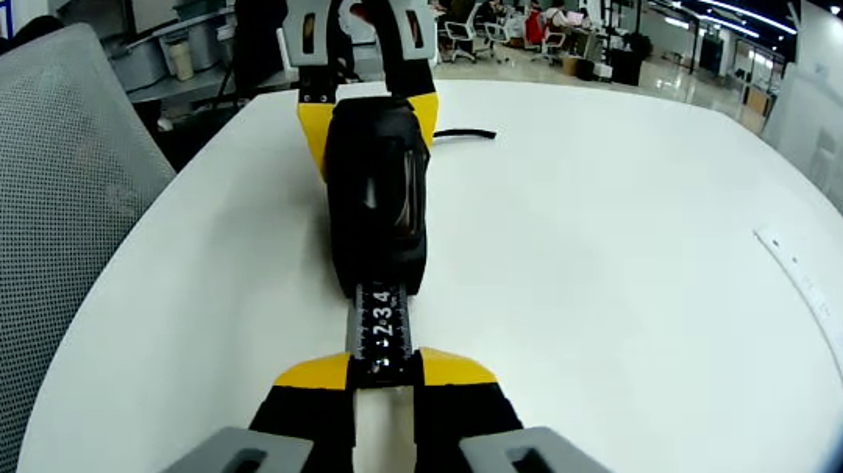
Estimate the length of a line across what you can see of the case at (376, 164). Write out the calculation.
Actual span ~ 8.8 cm
Endpoints: (376, 97), (376, 281)
Span in pixels = 281 - 97 = 184 px
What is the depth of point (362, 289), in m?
0.150
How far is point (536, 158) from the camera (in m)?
0.289
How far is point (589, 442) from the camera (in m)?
0.088
